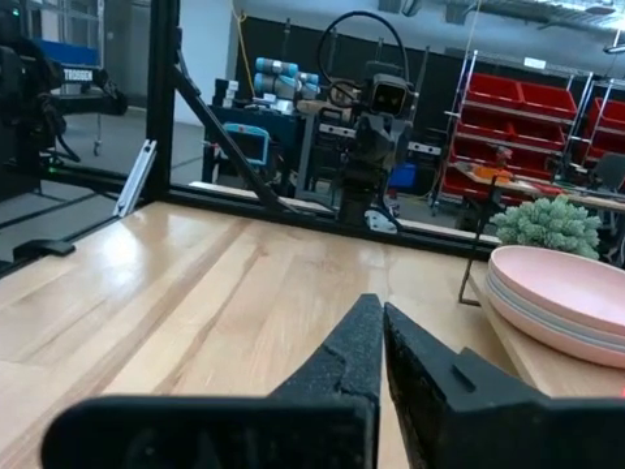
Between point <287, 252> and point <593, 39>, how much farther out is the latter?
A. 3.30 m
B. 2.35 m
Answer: A
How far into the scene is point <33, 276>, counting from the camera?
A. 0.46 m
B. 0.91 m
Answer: A
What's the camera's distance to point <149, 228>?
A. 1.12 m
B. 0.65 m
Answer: B
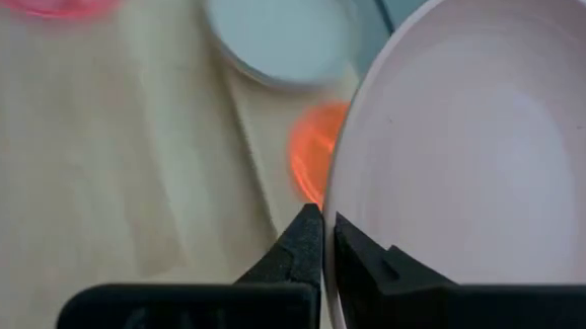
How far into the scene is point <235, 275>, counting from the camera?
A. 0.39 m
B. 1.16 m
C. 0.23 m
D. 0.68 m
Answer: A
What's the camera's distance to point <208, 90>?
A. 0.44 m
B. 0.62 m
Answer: A
